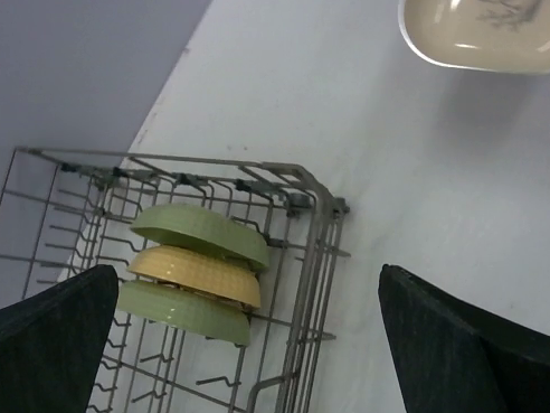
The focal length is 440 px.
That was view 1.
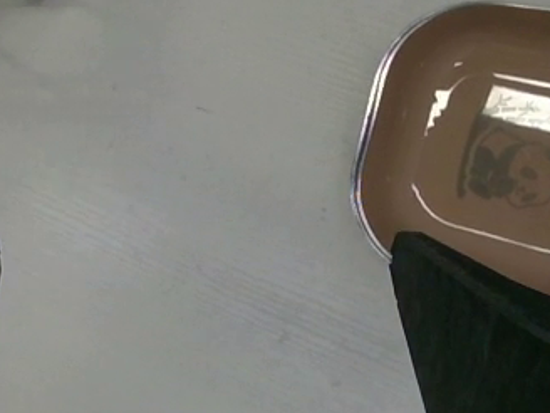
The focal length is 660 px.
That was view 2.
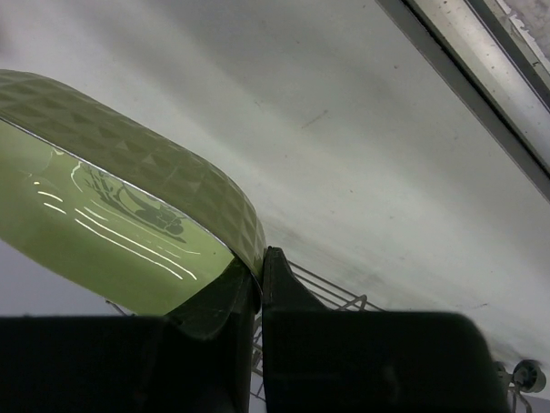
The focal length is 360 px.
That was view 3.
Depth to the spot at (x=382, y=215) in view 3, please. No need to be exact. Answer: 30 cm.
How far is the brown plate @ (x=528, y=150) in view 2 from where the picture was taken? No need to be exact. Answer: 36 cm.
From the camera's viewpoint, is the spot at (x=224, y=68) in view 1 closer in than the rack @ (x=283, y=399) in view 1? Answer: No.
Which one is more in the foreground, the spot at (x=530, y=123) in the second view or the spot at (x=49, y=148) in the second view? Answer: The spot at (x=530, y=123) in the second view.
